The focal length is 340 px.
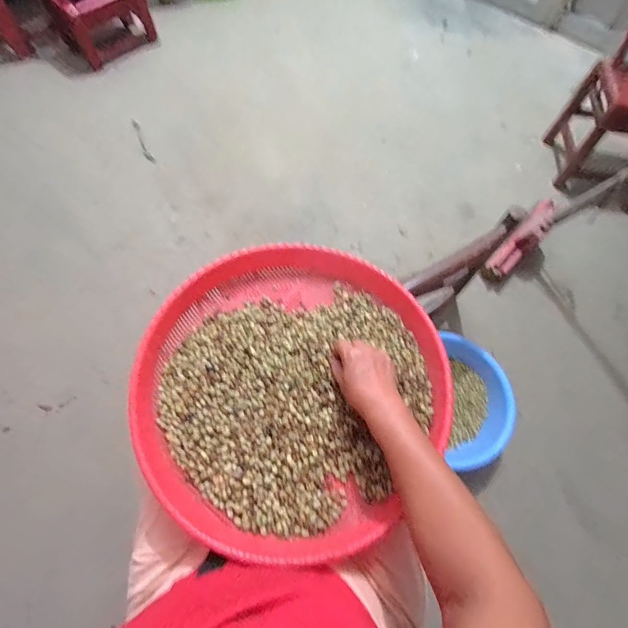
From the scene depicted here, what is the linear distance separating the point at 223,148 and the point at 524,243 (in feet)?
3.976

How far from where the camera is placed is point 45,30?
5.170ft

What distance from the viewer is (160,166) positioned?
4.543 ft

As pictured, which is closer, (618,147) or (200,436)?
(200,436)

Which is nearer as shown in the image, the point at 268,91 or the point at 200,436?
the point at 200,436

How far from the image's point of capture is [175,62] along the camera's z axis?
4.941 feet

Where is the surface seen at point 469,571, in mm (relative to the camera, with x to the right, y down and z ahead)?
(134, 222, 298)

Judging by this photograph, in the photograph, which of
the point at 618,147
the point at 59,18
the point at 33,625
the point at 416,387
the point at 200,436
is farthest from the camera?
the point at 59,18

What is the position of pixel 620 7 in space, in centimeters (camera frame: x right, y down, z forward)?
(107.1, -107.3, 120.5)

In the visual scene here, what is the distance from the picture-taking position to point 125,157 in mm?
1363

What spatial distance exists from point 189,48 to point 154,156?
0.518 meters

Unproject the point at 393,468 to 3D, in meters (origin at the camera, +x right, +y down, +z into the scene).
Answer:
(0.090, 0.174, 0.389)

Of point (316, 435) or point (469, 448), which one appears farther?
point (469, 448)

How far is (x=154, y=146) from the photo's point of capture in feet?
4.670

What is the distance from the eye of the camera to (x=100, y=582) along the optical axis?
81.1 cm

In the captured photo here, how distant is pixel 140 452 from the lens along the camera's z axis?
444mm

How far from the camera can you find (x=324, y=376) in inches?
21.68

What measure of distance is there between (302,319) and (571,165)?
4.654 feet

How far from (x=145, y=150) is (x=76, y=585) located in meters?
1.420

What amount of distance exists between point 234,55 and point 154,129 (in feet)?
1.464

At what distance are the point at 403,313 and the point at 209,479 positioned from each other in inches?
15.98

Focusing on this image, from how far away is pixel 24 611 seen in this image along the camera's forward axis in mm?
725

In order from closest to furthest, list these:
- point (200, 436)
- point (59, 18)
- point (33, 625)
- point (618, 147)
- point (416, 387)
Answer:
point (200, 436)
point (416, 387)
point (33, 625)
point (618, 147)
point (59, 18)
